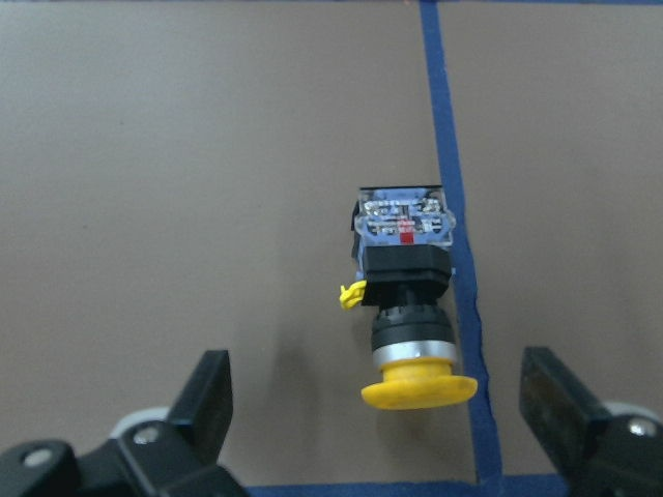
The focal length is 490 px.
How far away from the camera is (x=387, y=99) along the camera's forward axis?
0.763ft

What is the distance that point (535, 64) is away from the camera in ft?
0.80

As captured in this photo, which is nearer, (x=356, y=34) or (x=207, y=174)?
(x=207, y=174)

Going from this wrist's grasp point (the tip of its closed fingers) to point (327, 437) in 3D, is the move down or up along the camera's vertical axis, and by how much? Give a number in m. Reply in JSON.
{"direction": "down", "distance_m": 0.031}

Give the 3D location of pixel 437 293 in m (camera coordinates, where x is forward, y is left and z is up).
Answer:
(0.177, -0.036, -0.017)

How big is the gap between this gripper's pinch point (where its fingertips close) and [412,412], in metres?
0.04

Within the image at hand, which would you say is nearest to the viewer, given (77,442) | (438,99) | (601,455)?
(601,455)

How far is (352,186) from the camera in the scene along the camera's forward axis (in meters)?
0.21

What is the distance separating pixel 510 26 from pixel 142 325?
0.23 metres

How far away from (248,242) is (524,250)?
4.62 inches

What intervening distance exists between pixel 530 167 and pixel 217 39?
164 millimetres

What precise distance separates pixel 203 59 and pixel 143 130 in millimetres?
48

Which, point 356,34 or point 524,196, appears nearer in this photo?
point 524,196

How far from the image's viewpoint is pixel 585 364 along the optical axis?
19.0cm

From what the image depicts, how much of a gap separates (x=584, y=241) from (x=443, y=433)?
0.10m

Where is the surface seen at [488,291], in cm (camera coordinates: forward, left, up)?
(19.9, -6.1, -1.8)

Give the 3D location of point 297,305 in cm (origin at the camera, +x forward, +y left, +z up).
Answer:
(19.3, 1.7, -2.4)

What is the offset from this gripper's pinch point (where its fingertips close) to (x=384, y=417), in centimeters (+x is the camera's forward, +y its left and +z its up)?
(2.0, -0.5, -2.5)

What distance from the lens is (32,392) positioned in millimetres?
176

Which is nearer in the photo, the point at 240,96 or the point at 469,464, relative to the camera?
the point at 469,464

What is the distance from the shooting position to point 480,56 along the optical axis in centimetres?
24.5

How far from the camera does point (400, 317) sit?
163 millimetres

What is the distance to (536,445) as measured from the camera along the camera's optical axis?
178 millimetres

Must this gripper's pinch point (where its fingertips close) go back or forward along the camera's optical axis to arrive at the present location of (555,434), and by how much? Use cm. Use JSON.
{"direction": "back", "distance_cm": 4.0}

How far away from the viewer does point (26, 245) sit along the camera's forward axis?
0.20 meters

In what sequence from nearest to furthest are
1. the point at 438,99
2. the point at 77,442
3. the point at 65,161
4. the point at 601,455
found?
the point at 601,455
the point at 77,442
the point at 65,161
the point at 438,99

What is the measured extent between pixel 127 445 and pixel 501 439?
134 mm
